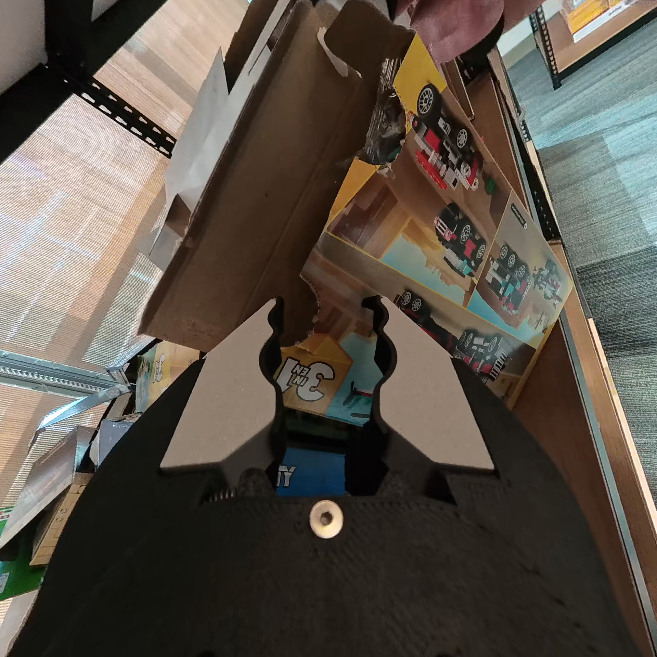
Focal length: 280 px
The surface at column 247, row 350 lies at roughly 9.5 centimeters from the camera.
From the lens, the surface at column 505, row 320 is about 22.8 centimeters away.
Of the surface at column 516, row 311 and the surface at column 451, row 3, nearest the camera position is the surface at column 451, row 3.
